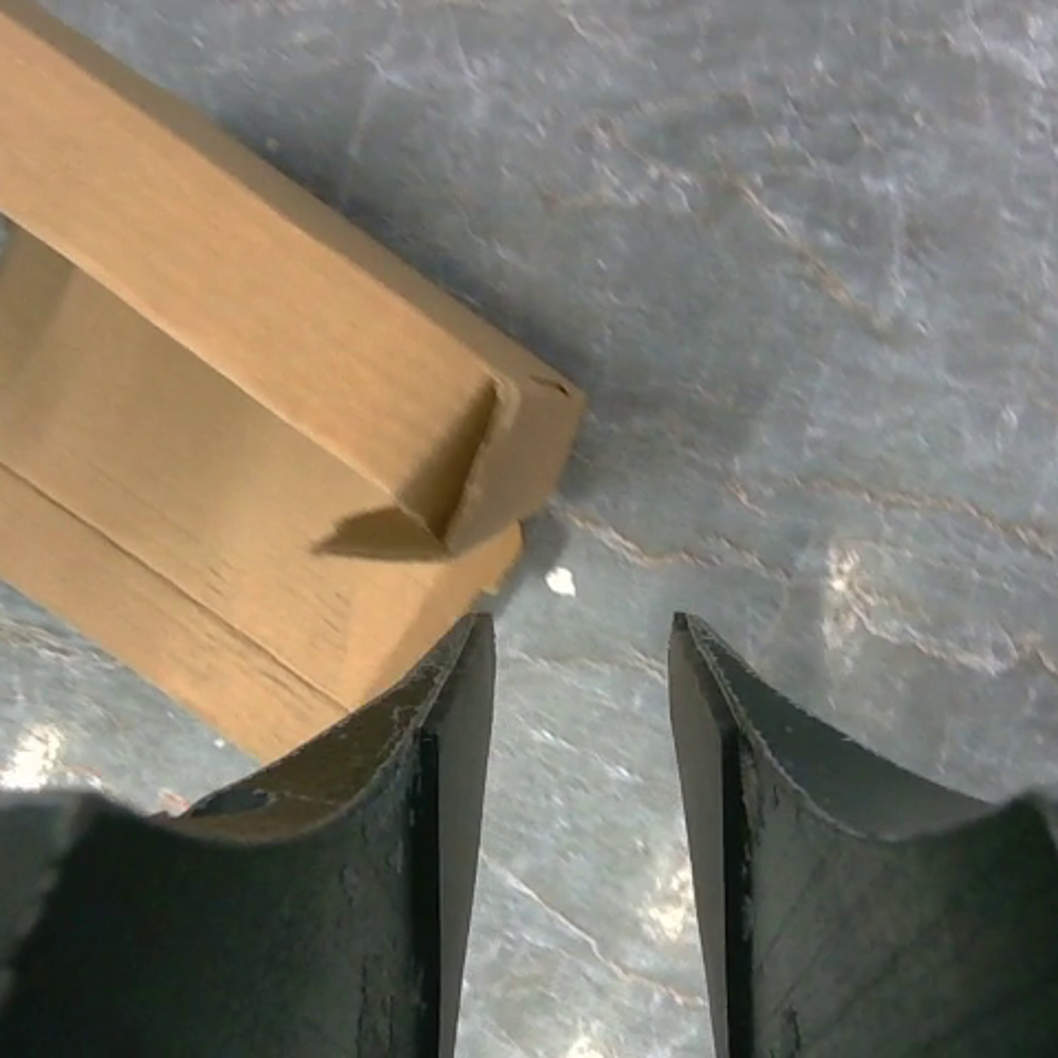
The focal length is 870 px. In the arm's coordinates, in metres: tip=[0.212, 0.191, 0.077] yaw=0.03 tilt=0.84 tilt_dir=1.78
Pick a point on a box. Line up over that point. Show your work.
Box: at (265, 461)
Going straight down, the gripper lands at: (633, 588)
Offset right in the picture: about -0.098 m
Offset up in the picture: about 0.033 m
Picture right, in the arm's axes = (cos(yaw), sin(yaw)) = (cos(0.03), sin(0.03)) = (1.000, 0.030)
Picture up, in the arm's axes = (-sin(yaw), cos(yaw)) = (-0.030, 1.000)
Move = offset right * picture right + offset up * picture up = -0.098 * (1.000, 0.030) + 0.033 * (-0.030, 1.000) = (-0.099, 0.030) m
Target = tip + move = (0.212, 0.191) + (-0.099, 0.030) = (0.113, 0.221) m
Length of the move = sqrt((-0.099)^2 + 0.030^2) = 0.103 m
Lined up already (within 0.02 m)? 0.103 >= 0.02, so no
